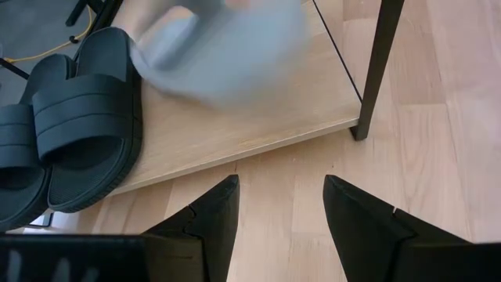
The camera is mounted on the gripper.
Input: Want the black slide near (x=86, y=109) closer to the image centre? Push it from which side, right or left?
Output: Left.
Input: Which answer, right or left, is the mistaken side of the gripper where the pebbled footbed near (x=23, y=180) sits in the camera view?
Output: Right.
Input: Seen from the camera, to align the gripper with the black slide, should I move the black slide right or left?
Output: Right.
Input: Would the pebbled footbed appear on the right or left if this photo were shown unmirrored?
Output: Left.
